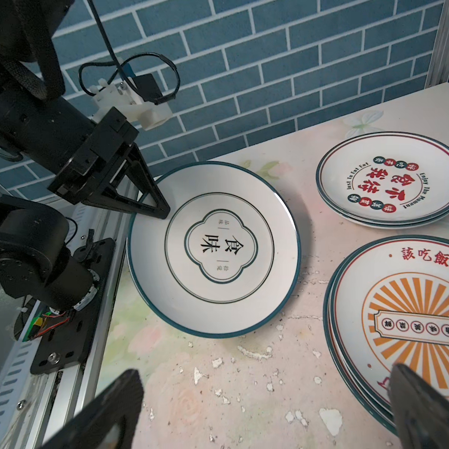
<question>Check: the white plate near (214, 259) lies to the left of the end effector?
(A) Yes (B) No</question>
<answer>A</answer>
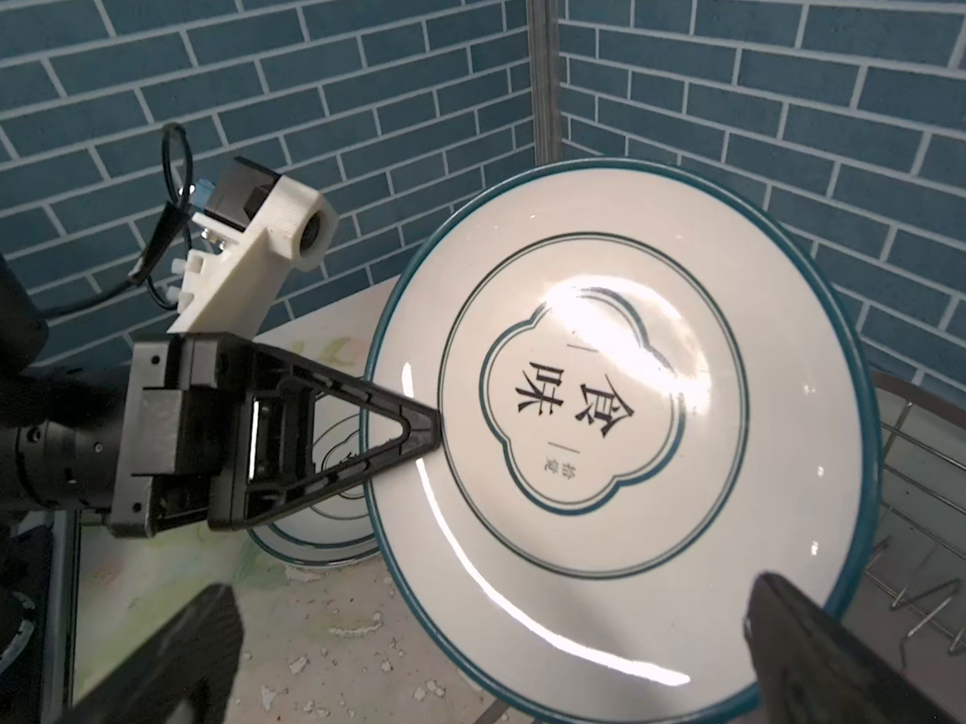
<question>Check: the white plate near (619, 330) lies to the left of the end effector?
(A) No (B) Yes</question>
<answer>A</answer>
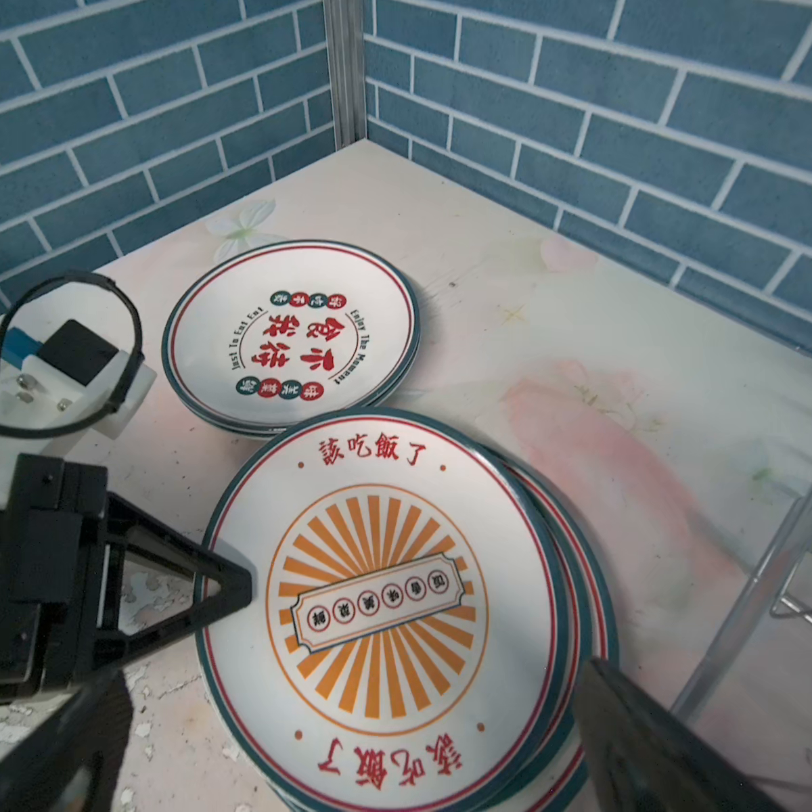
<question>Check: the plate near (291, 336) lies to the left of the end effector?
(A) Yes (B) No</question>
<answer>A</answer>
